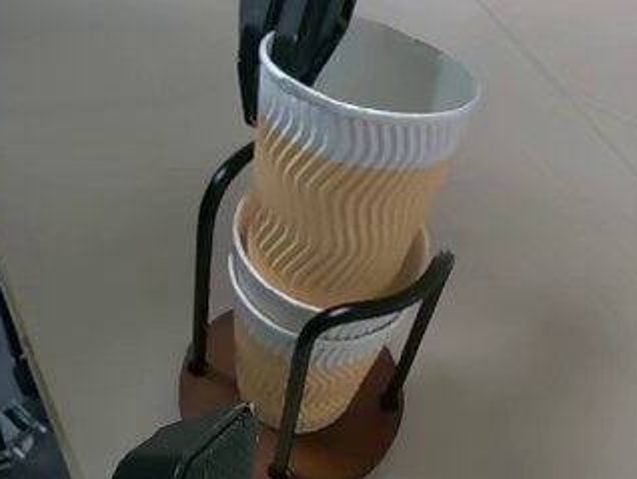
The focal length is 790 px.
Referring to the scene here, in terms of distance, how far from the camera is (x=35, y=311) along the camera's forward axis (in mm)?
373

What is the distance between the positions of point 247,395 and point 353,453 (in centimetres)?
5.4

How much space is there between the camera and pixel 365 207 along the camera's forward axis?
9.45 inches

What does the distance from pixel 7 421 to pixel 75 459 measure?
83.3 cm

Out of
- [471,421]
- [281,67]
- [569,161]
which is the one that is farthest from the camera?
[569,161]

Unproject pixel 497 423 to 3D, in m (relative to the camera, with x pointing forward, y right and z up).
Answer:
(0.373, 0.088, -0.090)

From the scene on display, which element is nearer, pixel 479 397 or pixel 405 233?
pixel 405 233

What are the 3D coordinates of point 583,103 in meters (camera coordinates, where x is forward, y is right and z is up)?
(0.569, 0.193, 0.098)

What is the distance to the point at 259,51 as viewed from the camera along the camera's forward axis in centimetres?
24.3

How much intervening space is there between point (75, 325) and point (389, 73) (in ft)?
0.65

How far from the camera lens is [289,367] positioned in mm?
287

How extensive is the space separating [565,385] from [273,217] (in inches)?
8.52

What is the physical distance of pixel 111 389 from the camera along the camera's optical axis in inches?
13.91

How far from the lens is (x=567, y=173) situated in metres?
0.51

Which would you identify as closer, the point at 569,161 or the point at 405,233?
the point at 405,233

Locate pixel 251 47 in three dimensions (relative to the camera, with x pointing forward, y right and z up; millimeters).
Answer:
(264, -21, 61)

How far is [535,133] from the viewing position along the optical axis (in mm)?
533

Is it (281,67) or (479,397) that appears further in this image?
(479,397)

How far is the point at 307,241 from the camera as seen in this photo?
25.2 centimetres

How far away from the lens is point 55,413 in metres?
0.34

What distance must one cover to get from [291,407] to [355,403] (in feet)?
0.24

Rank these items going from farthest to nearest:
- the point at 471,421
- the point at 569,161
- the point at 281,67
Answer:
the point at 569,161
the point at 471,421
the point at 281,67

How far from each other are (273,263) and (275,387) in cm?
6.8
